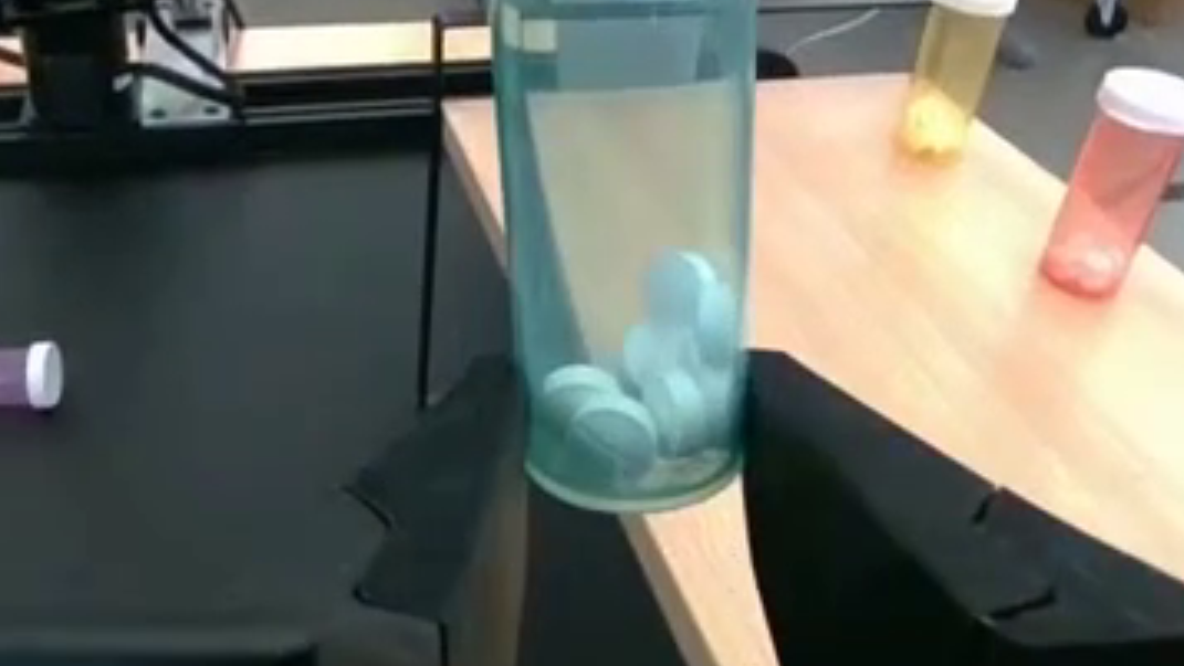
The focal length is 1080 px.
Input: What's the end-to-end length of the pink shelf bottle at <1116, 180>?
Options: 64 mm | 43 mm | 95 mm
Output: 64 mm
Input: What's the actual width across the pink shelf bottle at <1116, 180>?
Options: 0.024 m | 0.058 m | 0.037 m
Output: 0.024 m
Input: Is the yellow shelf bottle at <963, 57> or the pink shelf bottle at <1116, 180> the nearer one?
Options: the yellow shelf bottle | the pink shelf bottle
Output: the pink shelf bottle
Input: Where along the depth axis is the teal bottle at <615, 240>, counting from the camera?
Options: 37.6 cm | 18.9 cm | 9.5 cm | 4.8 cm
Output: 9.5 cm
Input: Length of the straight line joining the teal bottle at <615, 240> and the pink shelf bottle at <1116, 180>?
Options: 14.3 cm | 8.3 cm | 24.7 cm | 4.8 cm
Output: 24.7 cm
